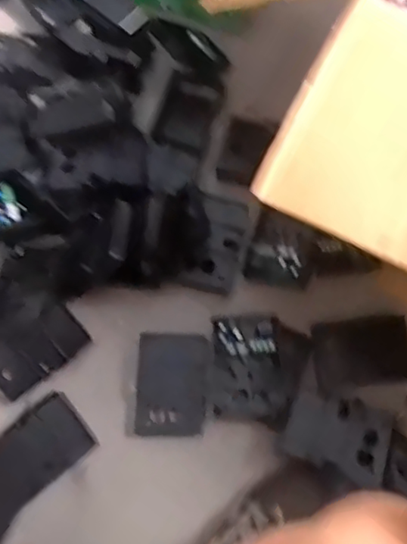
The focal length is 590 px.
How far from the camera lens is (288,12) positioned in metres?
0.948

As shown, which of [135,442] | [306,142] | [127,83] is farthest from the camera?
[127,83]

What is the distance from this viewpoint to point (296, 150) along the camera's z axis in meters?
0.505

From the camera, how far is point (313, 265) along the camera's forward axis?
30.81 inches

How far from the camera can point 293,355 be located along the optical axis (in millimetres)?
776

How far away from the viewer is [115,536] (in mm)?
728

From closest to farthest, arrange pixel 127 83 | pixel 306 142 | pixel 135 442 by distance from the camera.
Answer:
pixel 306 142, pixel 135 442, pixel 127 83

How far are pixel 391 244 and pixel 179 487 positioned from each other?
0.429m

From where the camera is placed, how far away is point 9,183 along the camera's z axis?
821mm

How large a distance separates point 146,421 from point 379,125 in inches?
17.75

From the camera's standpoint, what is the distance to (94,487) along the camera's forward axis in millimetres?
735

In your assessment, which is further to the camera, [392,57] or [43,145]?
[43,145]

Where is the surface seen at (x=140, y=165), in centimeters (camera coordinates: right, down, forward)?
(-8.5, -14.4, 79.5)

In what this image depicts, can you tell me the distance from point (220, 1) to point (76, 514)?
627 millimetres

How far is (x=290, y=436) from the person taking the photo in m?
0.715

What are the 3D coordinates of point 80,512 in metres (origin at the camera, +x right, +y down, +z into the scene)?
(-0.145, 0.284, 0.728)

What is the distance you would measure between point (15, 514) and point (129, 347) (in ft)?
0.750

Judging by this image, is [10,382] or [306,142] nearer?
[306,142]

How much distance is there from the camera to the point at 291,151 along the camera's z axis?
1.655ft

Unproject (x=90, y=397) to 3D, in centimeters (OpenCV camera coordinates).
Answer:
(-14.1, 15.6, 75.7)

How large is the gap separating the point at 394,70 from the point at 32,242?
53.2cm

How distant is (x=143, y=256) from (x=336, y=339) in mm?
275

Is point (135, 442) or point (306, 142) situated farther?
point (135, 442)
